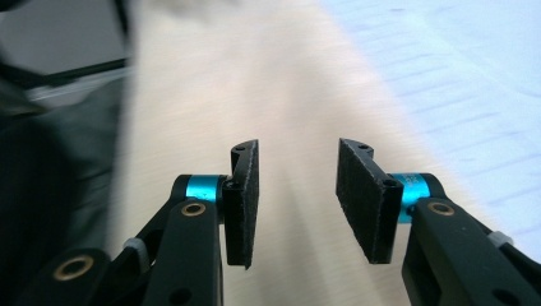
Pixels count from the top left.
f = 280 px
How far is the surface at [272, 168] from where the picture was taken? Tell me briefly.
I'd say 18.6 cm.
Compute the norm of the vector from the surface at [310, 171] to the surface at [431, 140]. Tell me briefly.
8.7 cm or so.
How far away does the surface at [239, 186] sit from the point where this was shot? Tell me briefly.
It's 7.4 cm away.
